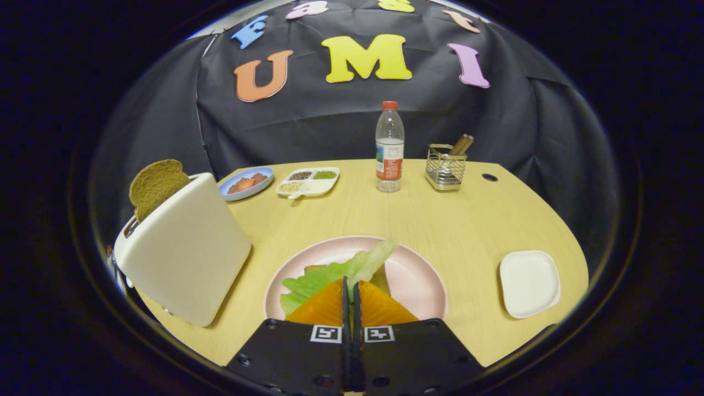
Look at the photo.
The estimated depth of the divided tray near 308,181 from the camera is 46 cm.
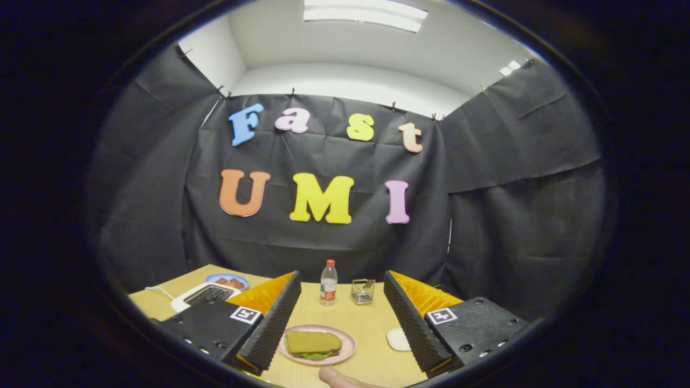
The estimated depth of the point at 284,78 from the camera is 109 cm.
